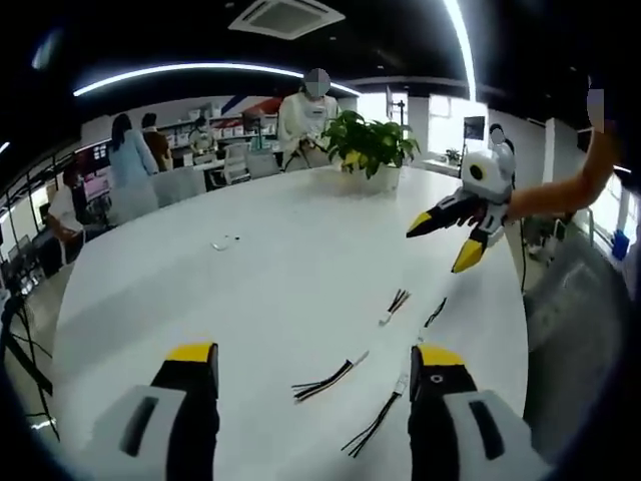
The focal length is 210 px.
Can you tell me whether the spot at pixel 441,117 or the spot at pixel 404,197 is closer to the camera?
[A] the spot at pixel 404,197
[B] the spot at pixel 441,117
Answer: [A]
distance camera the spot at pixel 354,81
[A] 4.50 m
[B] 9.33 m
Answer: [A]
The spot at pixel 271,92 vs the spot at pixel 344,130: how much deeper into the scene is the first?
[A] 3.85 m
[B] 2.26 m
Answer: [A]
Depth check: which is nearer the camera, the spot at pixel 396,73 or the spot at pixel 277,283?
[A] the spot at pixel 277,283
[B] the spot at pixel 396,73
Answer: [A]
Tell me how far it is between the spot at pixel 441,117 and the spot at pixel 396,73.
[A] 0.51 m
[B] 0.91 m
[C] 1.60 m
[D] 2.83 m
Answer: [C]
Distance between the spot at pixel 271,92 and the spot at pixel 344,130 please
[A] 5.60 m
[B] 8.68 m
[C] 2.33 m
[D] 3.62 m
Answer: [A]
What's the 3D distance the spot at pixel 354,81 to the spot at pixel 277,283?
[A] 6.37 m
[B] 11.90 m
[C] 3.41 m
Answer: [A]
